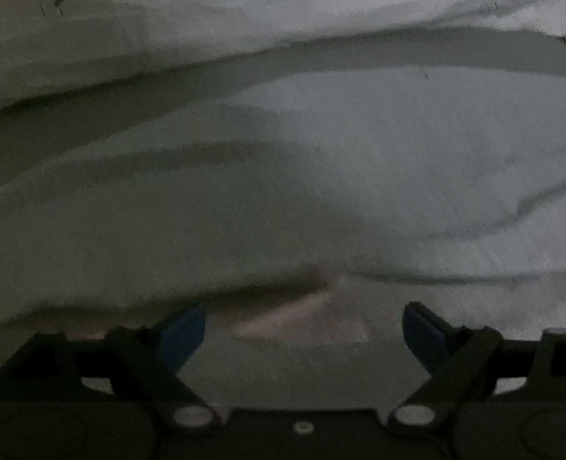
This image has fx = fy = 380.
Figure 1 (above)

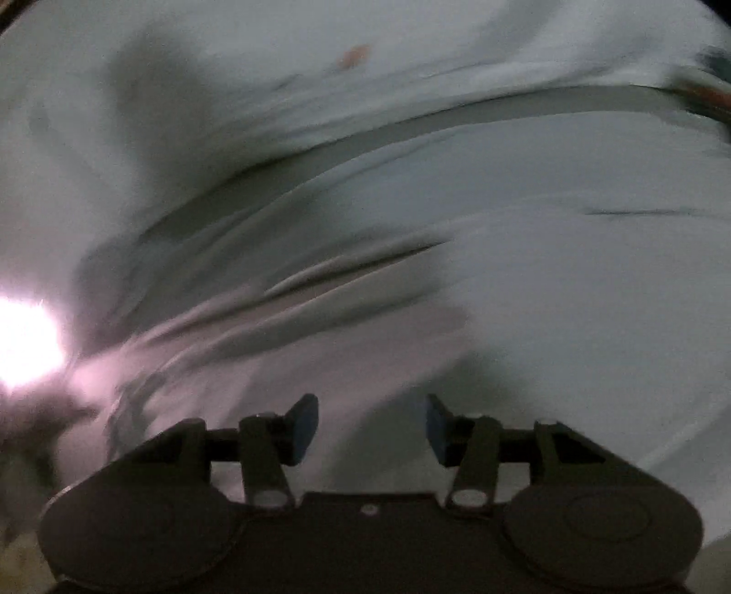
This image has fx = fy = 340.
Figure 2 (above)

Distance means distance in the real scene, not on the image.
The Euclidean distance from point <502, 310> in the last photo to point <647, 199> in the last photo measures 22cm.
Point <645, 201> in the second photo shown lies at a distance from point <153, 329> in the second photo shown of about 61cm.
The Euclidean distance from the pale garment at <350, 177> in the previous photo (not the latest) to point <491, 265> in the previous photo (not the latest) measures 13cm.
